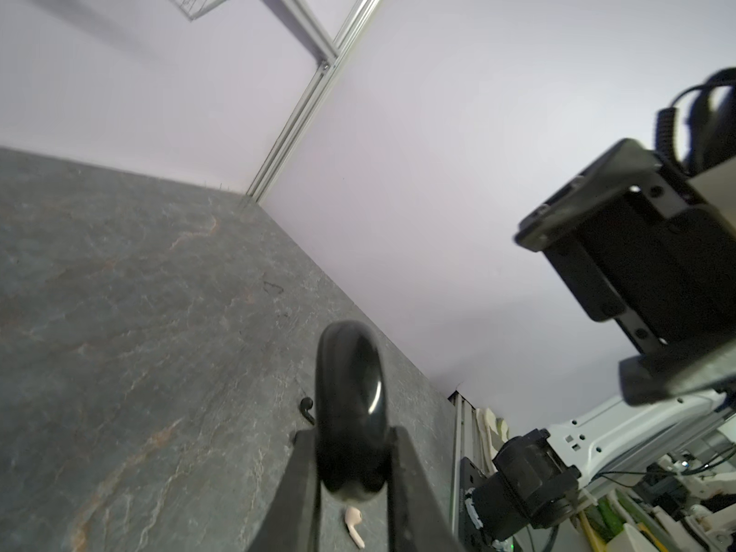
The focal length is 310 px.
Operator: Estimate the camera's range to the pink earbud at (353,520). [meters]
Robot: approx. 0.310 m
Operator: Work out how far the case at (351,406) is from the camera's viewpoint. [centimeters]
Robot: approx. 7.6 cm
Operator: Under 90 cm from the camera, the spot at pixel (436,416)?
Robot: yes
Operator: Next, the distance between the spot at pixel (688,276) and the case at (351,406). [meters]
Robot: approx. 0.184 m
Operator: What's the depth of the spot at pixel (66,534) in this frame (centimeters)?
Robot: approx. 17.8 cm
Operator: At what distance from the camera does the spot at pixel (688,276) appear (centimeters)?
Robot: approx. 16.3 cm
